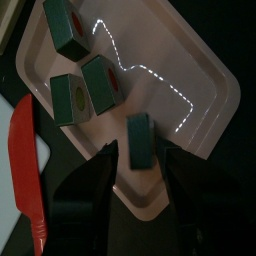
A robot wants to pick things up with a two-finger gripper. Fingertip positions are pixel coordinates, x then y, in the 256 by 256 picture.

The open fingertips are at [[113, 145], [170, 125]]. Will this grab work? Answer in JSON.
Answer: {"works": true}

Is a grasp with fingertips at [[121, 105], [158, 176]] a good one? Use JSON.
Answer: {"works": false, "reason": "blocked"}

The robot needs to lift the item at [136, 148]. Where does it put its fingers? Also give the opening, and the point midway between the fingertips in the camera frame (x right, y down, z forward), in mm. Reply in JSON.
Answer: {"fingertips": [[121, 138], [163, 136]], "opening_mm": 44, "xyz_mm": [13, 7, 163]}

